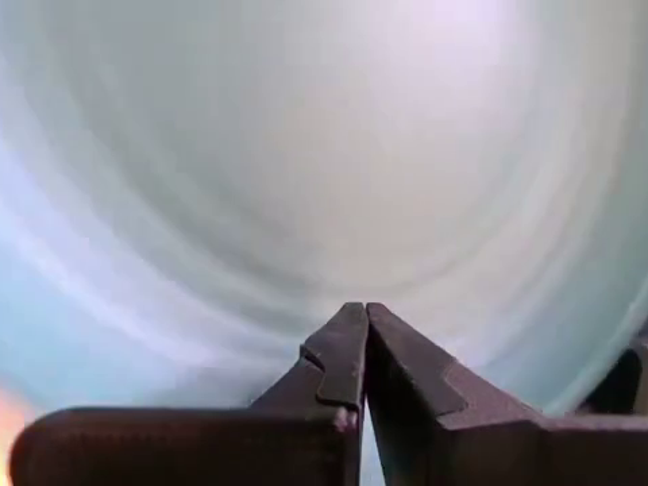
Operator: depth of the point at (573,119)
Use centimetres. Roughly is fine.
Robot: Approx. 17cm
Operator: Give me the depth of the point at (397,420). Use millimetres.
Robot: Approx. 69mm
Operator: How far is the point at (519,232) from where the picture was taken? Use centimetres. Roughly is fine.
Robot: Approx. 17cm
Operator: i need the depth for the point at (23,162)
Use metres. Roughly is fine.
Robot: Approx. 0.11m
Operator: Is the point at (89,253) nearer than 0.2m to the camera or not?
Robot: Yep
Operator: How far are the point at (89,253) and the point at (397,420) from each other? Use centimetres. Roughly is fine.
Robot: Approx. 9cm
